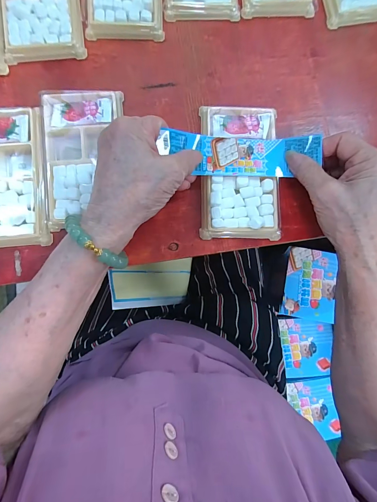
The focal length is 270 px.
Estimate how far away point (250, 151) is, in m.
0.24
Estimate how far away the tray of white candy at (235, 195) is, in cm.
27.6
